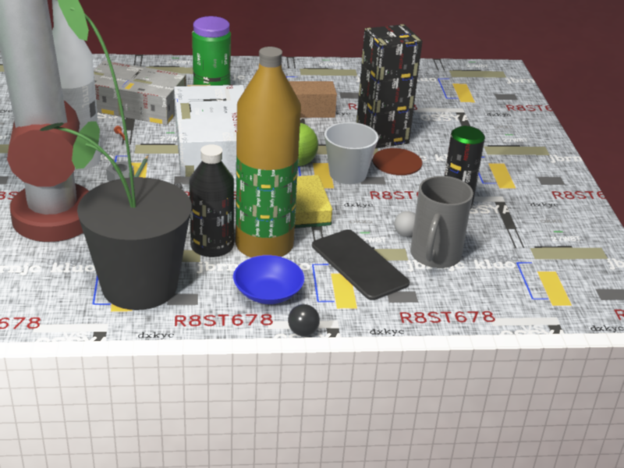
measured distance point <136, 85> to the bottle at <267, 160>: 0.51 m
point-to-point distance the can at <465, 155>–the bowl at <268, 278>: 0.37 m
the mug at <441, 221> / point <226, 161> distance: 0.40 m
